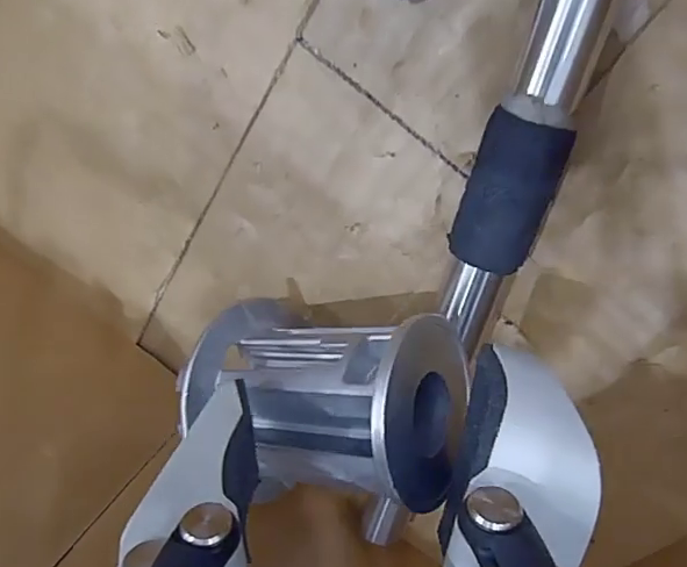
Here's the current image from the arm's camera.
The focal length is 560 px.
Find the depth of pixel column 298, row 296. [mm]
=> The estimated depth of pixel column 298, row 296 from the camera is 180mm.
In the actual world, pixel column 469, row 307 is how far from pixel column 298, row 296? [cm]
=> As the crow flies, pixel column 469, row 307 to pixel column 298, row 296 is 6.0cm.
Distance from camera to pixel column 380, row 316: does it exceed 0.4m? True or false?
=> False
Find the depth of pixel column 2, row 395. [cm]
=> Along the camera's viewing axis, pixel column 2, row 395 is 16.5cm out.
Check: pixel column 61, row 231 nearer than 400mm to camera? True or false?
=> True
